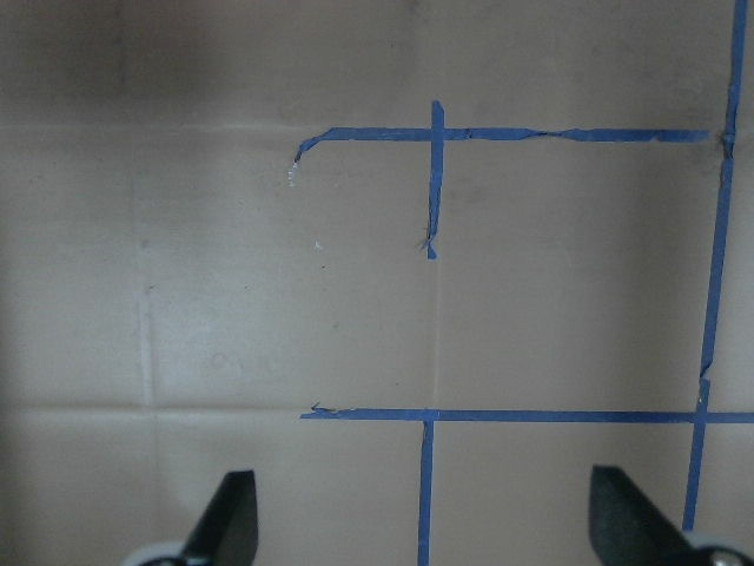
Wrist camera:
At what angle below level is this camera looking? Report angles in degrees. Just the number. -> 81
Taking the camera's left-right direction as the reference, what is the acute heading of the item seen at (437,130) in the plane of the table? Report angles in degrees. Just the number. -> 88
